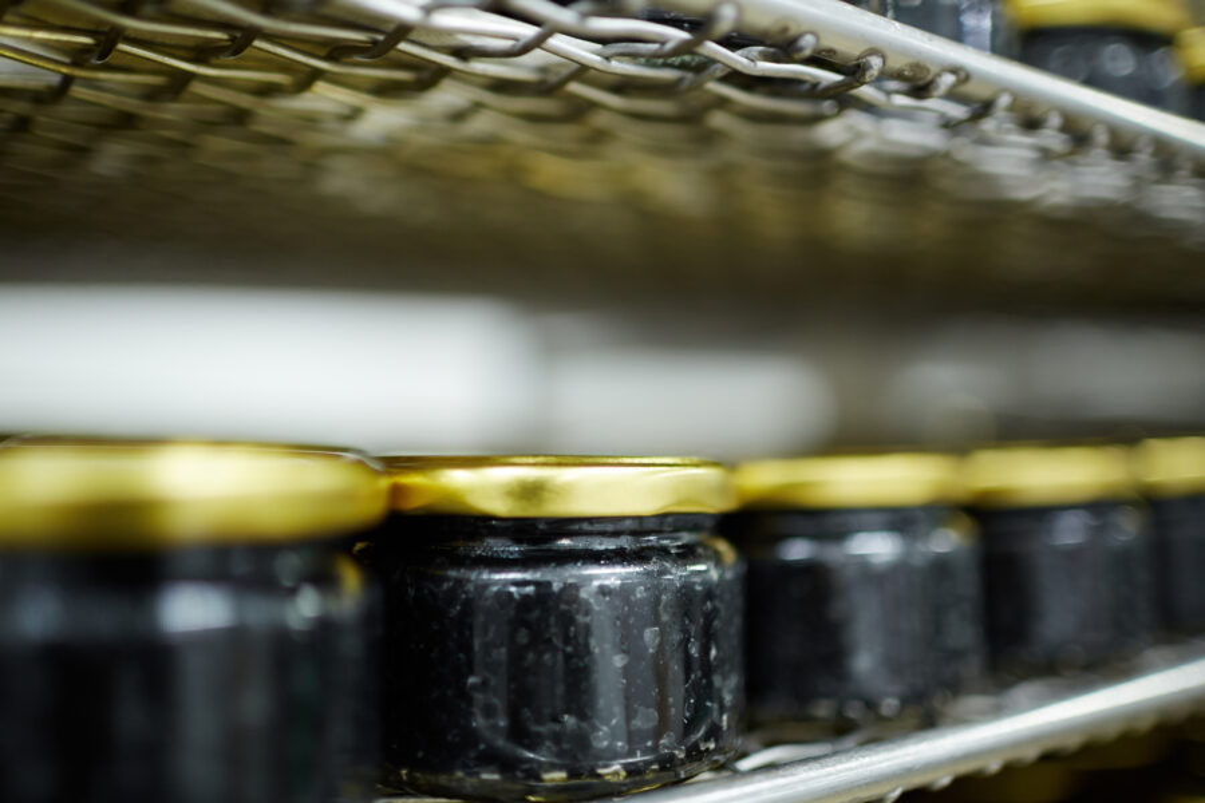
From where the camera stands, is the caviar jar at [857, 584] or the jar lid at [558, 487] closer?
The jar lid.
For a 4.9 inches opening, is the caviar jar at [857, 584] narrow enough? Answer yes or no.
Yes.
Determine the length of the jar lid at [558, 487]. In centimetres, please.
6.7 centimetres.
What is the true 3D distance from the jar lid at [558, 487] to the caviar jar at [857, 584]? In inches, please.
4.2 inches.
